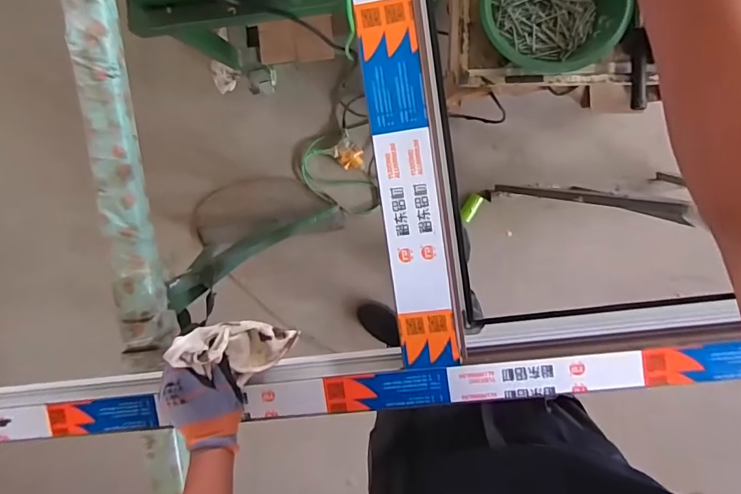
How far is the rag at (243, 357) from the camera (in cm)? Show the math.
Edges: (163, 358), (299, 334)
Actual size: about 17.3 cm
Size in pixels = sqrt((299 - 163)^2 + (358 - 334)^2) = 138 px
Focal length: about 450 px
Distance = focal length * actual size / size in pixels = 450 * 17.3 / 138 = 56.4 cm
